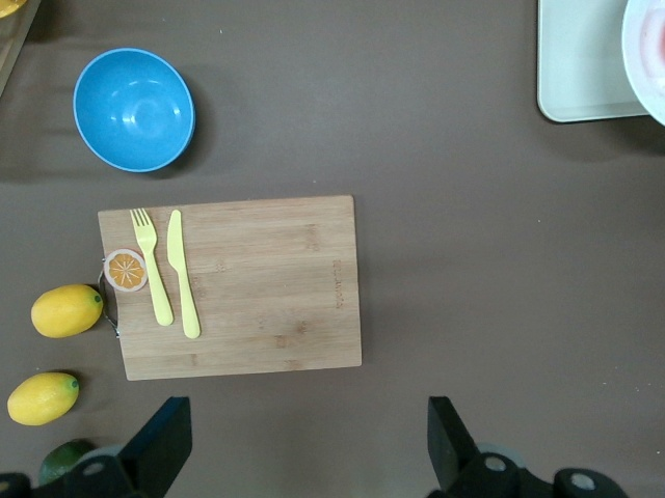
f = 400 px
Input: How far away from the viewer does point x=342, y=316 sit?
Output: 550 millimetres.
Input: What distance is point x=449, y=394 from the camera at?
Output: 590 millimetres.
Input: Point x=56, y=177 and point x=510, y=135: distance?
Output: 594 millimetres.
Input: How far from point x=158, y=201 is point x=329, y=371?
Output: 332 millimetres.
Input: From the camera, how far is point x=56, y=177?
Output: 520 millimetres.
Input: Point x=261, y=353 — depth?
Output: 558 millimetres.
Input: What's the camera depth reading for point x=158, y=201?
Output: 528 millimetres.
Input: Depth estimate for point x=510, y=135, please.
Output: 523 millimetres.
